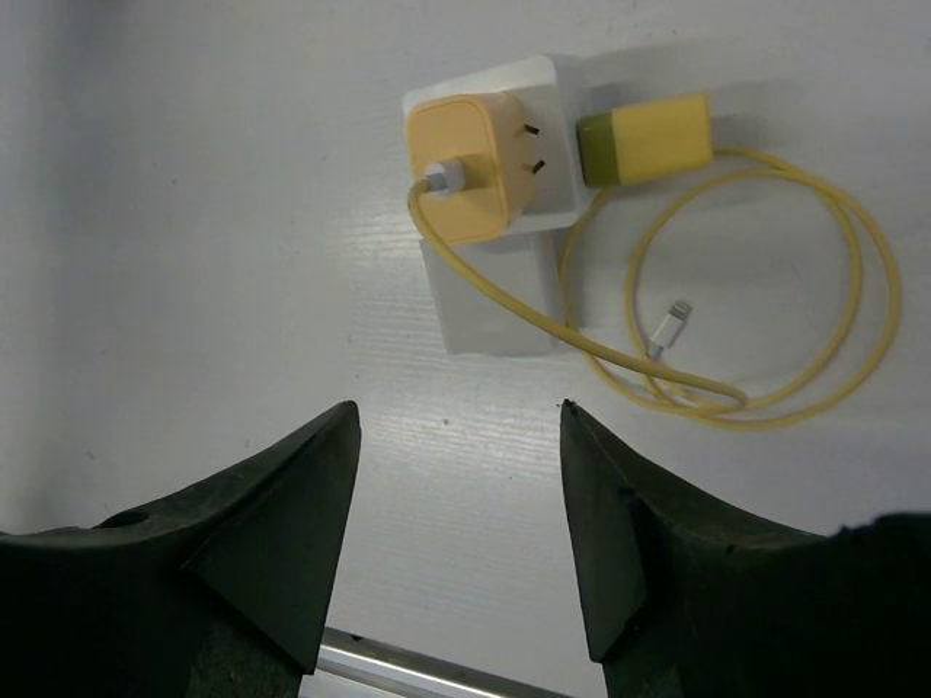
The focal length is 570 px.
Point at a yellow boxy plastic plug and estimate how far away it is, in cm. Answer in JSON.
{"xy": [476, 131], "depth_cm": 16.4}
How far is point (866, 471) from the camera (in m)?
0.231
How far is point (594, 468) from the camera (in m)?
0.103
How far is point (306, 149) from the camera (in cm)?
33.2
